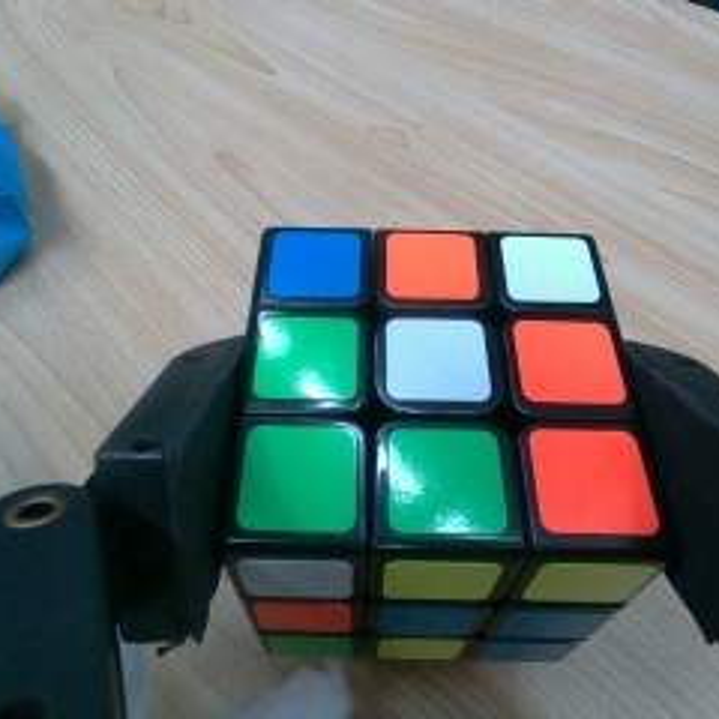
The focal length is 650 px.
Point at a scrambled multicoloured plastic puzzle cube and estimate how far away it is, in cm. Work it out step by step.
Location: (447, 519)
Opposite edges: (241, 440), (642, 450)
Span in pixels = √((642 − 241)² + (450 − 440)²) = 401 px
Physical span ≈ 4.7 cm
Distance from the camera = focal length × physical span / span in pixels = 650 × 4.7 / 401 = 7.6 cm
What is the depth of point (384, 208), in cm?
23.7
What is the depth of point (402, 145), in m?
0.26
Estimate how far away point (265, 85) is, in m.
0.29
